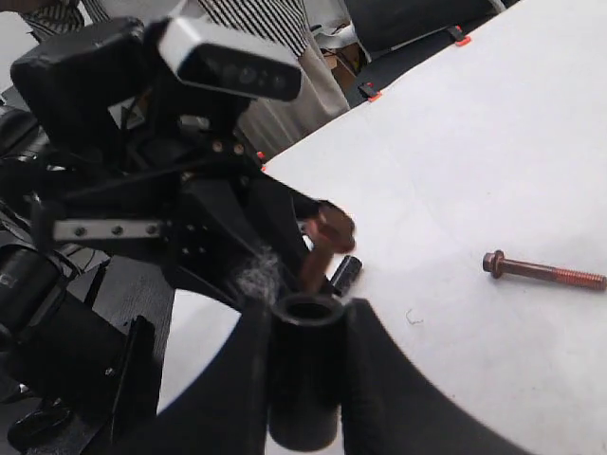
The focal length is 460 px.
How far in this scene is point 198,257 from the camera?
0.710 feet

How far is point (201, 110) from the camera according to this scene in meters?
0.239

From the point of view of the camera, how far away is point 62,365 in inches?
18.57

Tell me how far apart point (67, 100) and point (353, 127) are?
457 mm

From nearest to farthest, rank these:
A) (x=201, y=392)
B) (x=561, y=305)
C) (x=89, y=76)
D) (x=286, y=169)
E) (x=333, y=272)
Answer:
(x=201, y=392) → (x=89, y=76) → (x=561, y=305) → (x=333, y=272) → (x=286, y=169)

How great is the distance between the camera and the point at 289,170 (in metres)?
0.645

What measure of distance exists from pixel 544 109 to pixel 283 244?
352 millimetres

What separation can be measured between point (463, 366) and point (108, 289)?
1.802 ft

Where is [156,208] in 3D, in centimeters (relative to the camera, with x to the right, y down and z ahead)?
(-7.1, 0.0, 22.0)

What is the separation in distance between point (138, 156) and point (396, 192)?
0.293 m

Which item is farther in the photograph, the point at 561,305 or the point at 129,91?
the point at 561,305

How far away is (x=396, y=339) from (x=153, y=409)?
244 millimetres

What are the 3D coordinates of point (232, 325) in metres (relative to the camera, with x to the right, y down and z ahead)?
(-0.072, 0.116, 0.458)

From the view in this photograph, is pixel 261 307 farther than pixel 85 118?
No

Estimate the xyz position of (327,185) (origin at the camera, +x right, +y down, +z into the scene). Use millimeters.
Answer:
(25, -27, 555)

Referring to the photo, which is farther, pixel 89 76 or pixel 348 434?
pixel 89 76

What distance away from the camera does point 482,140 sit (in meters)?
0.458

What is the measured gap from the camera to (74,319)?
479 mm

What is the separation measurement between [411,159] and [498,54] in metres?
0.190

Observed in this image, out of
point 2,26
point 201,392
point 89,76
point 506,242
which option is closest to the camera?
point 201,392

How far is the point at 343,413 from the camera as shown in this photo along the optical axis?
0.100 m

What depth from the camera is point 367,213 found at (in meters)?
0.471

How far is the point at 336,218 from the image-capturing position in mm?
176
